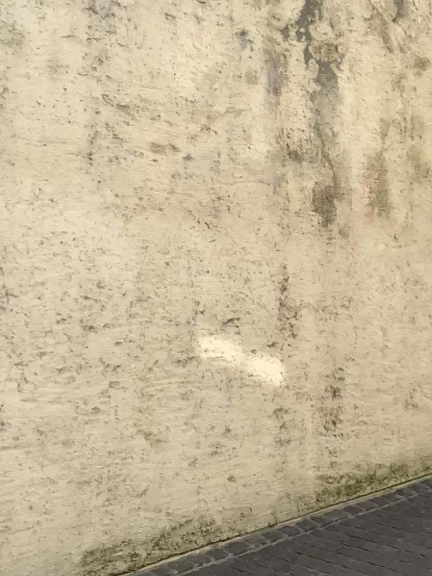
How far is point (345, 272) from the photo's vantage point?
479cm

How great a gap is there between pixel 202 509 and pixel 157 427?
464 mm

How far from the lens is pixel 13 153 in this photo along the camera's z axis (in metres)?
3.73

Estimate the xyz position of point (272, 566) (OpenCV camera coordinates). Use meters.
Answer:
(0.25, 1.22, 3.85)

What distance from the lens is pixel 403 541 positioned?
13.3ft

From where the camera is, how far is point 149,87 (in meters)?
4.14

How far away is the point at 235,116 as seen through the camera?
4.42 metres

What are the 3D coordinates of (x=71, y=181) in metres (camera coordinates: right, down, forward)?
(-0.63, -0.47, 3.88)

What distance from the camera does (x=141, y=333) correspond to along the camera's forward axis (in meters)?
4.03

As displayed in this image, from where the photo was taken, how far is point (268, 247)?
14.7ft

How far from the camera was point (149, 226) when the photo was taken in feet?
13.4

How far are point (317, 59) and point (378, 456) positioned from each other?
2239 mm

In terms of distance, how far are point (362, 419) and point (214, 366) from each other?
1.04 m

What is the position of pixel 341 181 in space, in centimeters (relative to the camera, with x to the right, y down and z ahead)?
(70, -59, 481)

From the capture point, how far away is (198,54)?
431 cm
